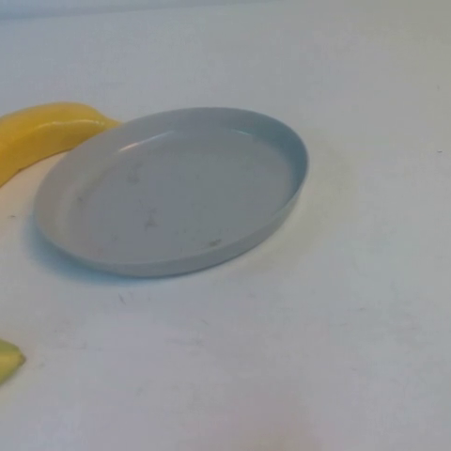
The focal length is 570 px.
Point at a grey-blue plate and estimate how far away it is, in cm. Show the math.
Position in the image: (172, 188)
Edges: (35, 223), (307, 163)
Span in pixels = sqrt((307 - 35)^2 + (223 - 163)^2) = 279 px
Physical span: about 19.2 cm
Distance from the camera = focal length * physical span / span in pixels = 570 * 19.2 / 279 = 39.2 cm
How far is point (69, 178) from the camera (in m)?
0.43
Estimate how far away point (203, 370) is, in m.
0.29
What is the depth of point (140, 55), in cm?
65.0
